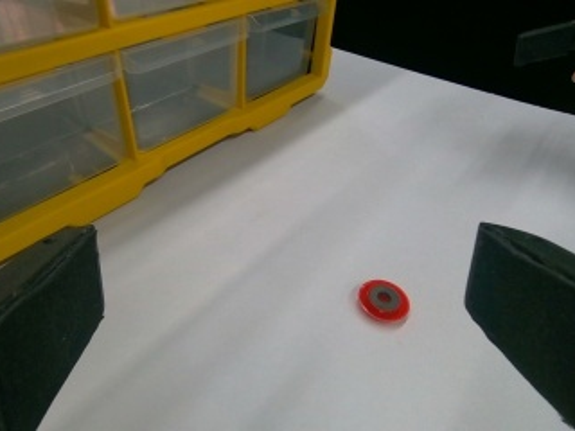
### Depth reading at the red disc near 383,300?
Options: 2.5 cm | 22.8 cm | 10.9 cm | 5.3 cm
22.8 cm

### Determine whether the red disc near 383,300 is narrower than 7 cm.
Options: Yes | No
Yes

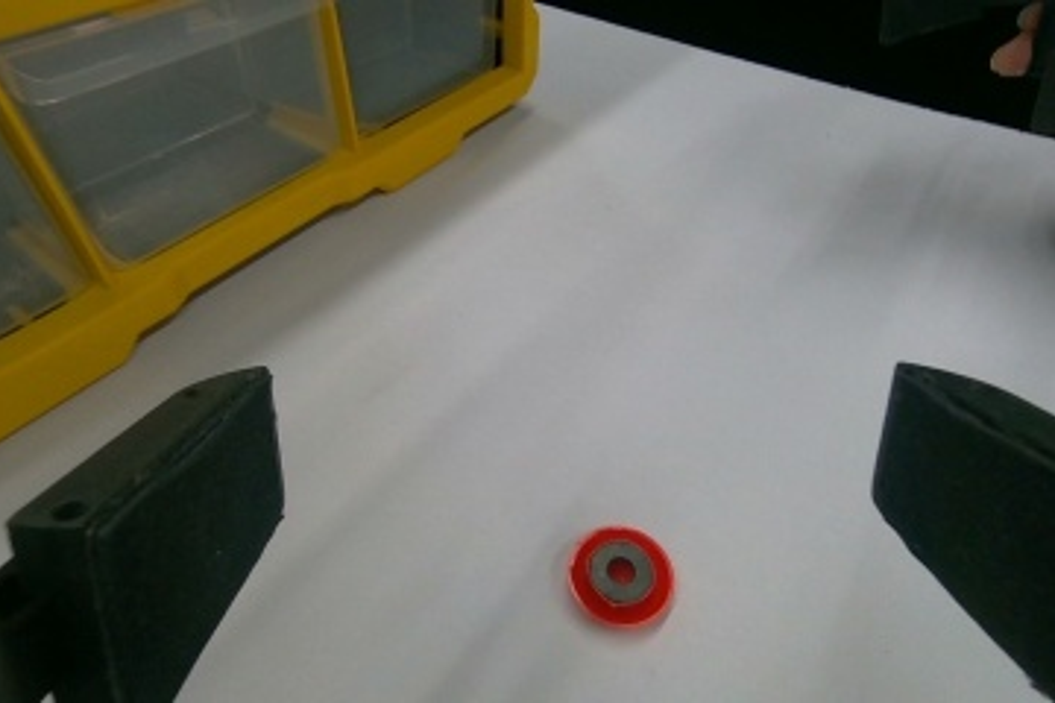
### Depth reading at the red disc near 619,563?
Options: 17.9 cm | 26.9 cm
17.9 cm

